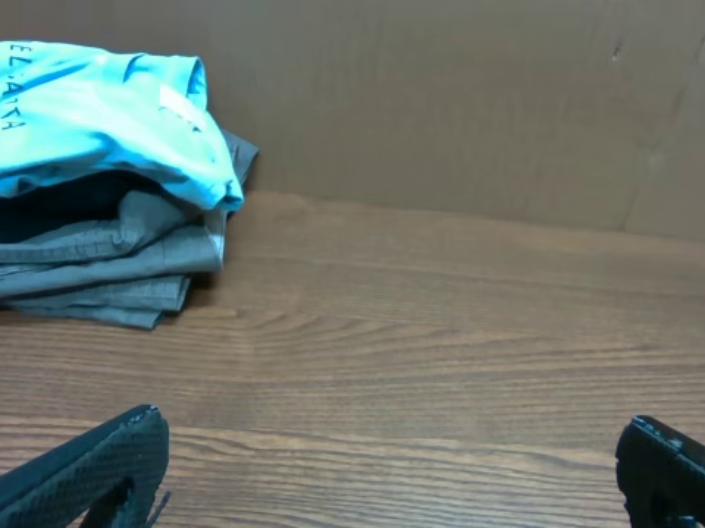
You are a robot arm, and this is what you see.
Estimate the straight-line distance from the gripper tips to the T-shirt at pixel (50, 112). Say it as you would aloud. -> Three hundred sixty-nine millimetres
